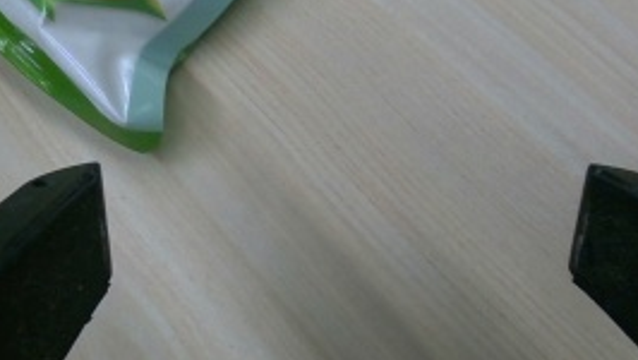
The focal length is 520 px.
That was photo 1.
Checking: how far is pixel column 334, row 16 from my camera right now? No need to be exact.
~164 millimetres

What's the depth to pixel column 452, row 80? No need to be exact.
~154 millimetres

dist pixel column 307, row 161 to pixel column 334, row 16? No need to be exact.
~49 millimetres

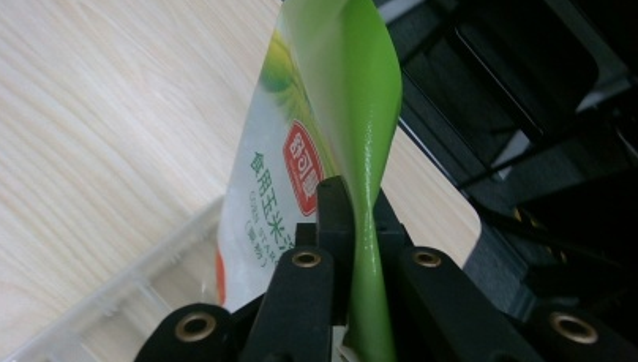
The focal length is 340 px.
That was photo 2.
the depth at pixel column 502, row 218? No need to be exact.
~1264 millimetres

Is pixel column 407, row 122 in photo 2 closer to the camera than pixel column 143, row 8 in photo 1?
no

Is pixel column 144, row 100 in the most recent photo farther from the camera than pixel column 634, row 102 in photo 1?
yes

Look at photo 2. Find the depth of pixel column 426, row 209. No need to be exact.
~365 millimetres

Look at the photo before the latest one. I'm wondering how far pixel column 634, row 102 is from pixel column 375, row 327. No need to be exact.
~94 millimetres

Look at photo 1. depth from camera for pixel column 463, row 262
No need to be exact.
~142 millimetres

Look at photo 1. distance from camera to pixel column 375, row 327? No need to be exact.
~141 millimetres

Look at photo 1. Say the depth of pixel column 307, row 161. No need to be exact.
~154 millimetres

